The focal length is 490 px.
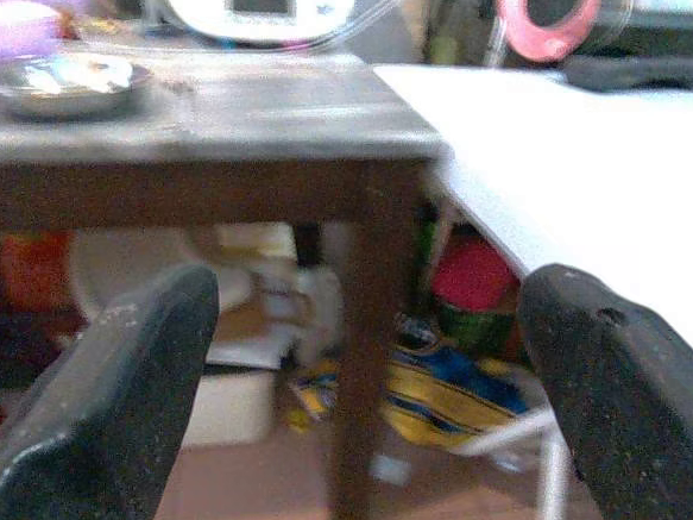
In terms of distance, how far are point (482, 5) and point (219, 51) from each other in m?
0.423

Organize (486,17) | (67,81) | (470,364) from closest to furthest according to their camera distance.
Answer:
(67,81), (486,17), (470,364)

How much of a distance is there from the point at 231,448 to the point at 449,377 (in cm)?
45.3

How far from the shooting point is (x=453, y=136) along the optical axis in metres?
0.441

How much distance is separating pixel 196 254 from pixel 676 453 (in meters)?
0.967

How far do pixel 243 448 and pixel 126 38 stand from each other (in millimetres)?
761

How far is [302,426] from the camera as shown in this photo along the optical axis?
39.95 inches

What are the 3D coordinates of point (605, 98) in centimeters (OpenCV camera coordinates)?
(33.5, -21.0, 63.0)

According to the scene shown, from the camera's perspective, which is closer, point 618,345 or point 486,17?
point 618,345

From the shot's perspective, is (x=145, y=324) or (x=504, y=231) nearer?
(x=145, y=324)

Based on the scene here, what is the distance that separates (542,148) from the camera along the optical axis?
1.426 ft

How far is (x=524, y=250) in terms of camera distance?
0.343 metres

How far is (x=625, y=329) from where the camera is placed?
72 mm

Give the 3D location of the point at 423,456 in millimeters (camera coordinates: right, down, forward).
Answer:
(156, 397, 980)

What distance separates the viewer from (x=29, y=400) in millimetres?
59

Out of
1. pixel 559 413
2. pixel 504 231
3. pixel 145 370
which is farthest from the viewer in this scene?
pixel 504 231

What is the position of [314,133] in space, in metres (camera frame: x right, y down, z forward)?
(-0.029, -0.113, 0.433)

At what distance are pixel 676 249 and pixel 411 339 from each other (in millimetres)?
711

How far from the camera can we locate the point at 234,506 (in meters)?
0.858

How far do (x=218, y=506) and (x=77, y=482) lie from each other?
36.24 inches

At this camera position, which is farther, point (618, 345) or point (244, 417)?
point (244, 417)

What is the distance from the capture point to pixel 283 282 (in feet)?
3.262

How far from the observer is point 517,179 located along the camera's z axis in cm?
36.9
